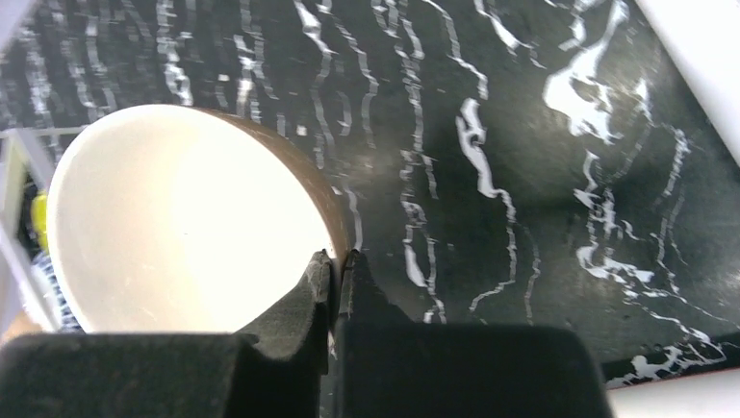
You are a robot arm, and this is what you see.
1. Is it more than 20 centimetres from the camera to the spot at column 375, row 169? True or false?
True.
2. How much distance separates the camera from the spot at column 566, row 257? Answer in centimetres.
Close to 20.8 centimetres.
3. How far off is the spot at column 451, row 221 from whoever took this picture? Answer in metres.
About 0.239 metres.
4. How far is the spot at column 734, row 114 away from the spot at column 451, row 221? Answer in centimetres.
Around 13.0 centimetres, point to point.
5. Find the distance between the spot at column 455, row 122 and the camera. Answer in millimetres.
The camera is 226 millimetres from the spot at column 455, row 122.
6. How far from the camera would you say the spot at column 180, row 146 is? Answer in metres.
Looks like 0.158 metres.
